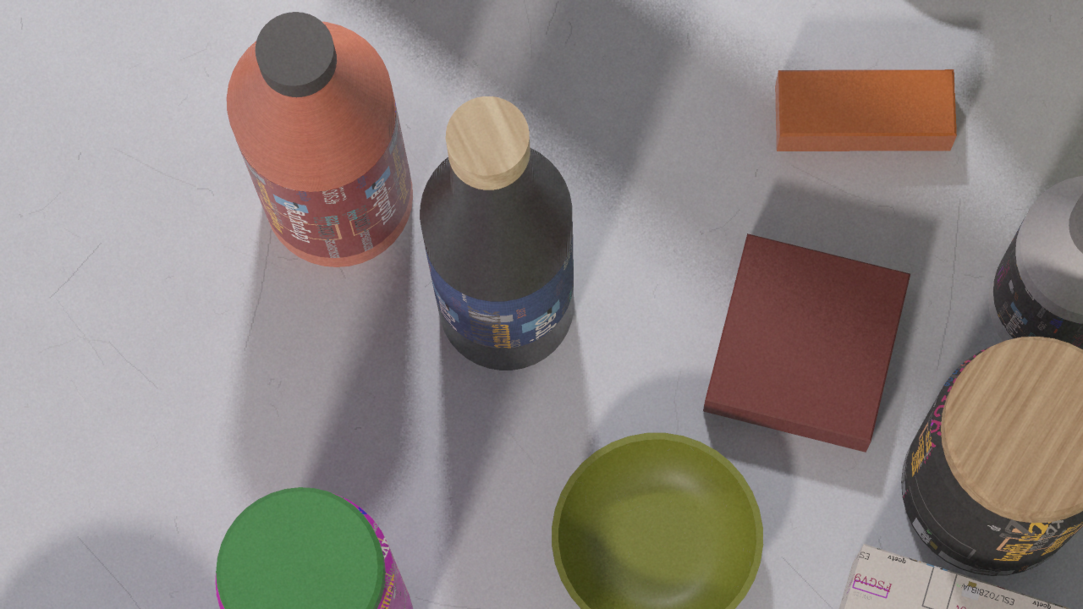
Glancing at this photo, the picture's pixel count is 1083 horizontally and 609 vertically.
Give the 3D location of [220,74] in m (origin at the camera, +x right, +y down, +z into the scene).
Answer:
(-0.146, -0.105, 1.196)

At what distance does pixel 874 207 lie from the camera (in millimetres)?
1174

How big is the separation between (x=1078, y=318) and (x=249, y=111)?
1.134 ft

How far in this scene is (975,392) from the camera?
3.352ft

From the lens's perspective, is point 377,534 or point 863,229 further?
point 863,229

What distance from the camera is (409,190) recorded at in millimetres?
1161

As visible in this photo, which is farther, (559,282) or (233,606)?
(559,282)

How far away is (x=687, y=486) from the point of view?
1136 millimetres

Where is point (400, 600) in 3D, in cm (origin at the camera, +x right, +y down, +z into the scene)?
(-5.6, 11.7, 103.9)

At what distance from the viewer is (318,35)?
1.002 m

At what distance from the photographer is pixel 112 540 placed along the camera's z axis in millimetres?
1140

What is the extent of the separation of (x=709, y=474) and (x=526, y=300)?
13.2 cm

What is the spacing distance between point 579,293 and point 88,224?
0.728 ft

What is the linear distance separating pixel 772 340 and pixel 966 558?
124 millimetres

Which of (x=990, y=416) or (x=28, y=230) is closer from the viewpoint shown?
(x=990, y=416)

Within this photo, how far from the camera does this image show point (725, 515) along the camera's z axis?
3.705ft

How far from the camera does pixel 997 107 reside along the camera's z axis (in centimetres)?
118.5
